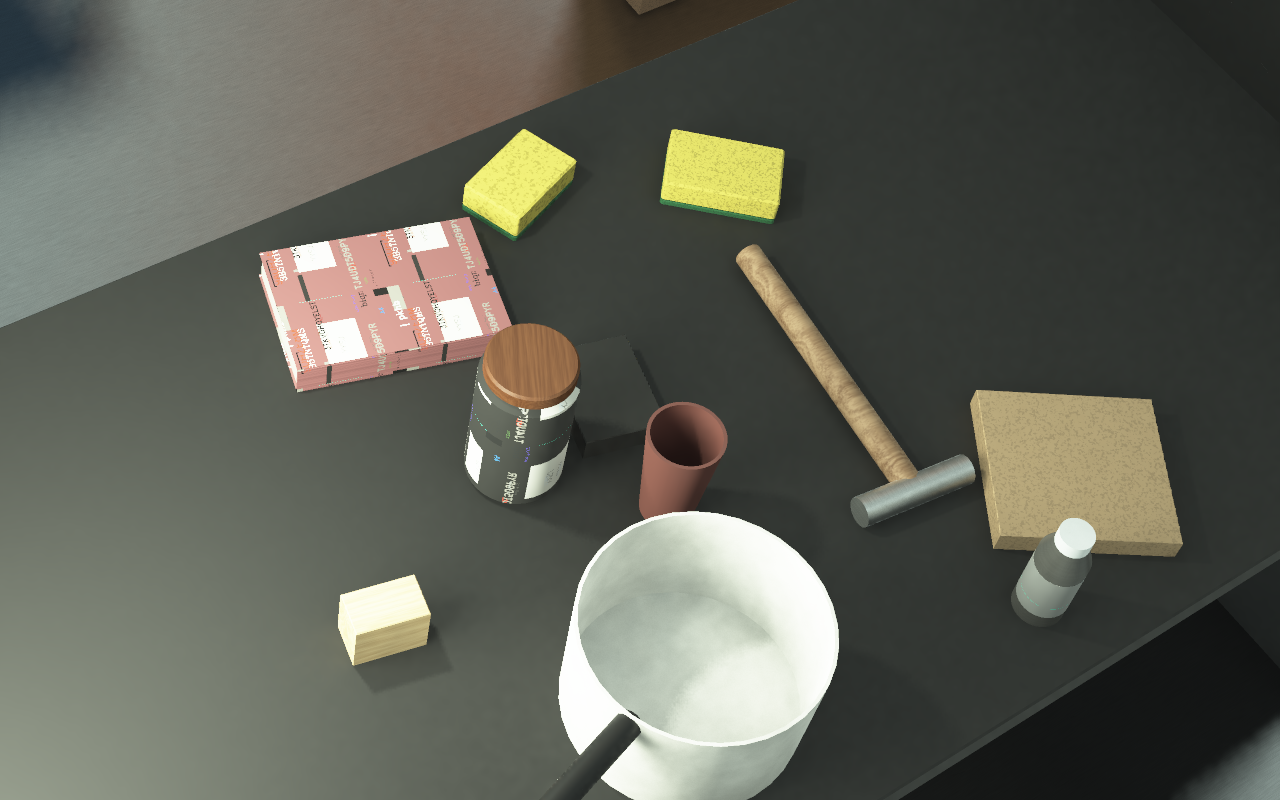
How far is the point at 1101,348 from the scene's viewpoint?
2.018m

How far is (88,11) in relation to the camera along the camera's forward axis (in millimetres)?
2891

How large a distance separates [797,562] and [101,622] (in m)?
0.535

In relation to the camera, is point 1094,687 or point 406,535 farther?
point 1094,687

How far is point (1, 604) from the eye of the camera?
1700 mm

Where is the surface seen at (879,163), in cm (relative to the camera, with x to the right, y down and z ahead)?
(22.7, -22.4, 211.1)

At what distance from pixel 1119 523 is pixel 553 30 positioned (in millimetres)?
1375

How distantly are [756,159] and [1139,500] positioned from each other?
468mm

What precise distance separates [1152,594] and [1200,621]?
767 millimetres

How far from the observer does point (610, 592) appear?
1.751 meters

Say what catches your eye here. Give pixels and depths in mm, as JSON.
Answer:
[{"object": "book", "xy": [382, 303], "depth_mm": 1886}, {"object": "box", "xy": [1074, 470], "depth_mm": 1904}]

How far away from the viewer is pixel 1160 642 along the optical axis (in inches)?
101.17

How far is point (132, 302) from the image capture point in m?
1.884

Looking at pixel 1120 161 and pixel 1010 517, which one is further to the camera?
pixel 1120 161

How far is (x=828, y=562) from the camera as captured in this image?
1837 mm

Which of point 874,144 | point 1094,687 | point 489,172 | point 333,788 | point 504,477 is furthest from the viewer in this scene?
point 1094,687

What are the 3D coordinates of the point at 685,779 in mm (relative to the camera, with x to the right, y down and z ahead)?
(33, 279, 1638)

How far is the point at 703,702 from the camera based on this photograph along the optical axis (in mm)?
1738
